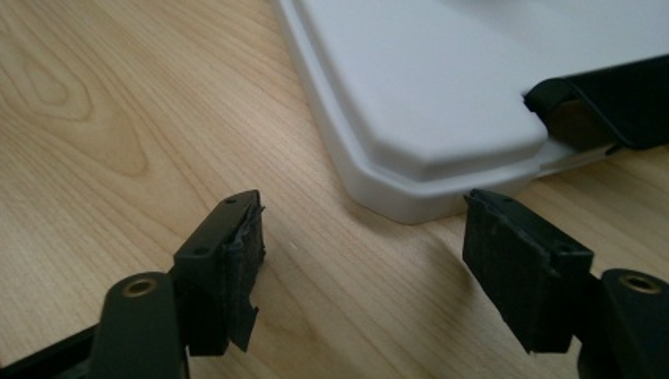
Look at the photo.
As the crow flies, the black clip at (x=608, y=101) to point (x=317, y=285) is 96 mm.
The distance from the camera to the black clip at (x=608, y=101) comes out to 92 mm.
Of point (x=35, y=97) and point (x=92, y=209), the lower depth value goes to point (x=92, y=209).
